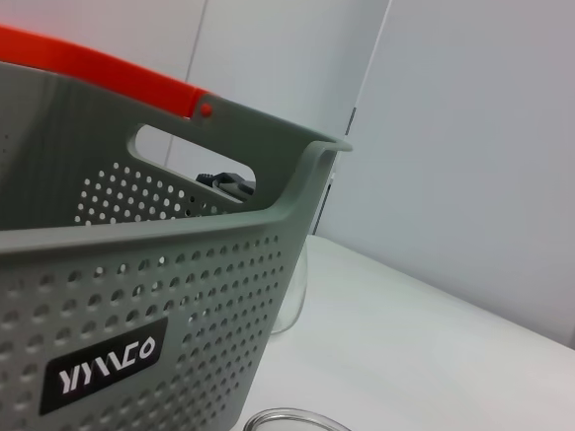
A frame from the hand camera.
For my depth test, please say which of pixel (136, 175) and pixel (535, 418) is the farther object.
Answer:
pixel (535, 418)
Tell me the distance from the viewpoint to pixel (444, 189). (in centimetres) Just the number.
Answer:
86.3
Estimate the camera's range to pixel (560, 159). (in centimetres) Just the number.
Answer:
79.8
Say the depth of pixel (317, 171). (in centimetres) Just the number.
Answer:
30.5
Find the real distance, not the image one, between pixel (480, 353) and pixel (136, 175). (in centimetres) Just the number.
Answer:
42.1
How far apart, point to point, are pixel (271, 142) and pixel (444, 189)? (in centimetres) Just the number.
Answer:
52.8
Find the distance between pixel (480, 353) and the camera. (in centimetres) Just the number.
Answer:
65.1
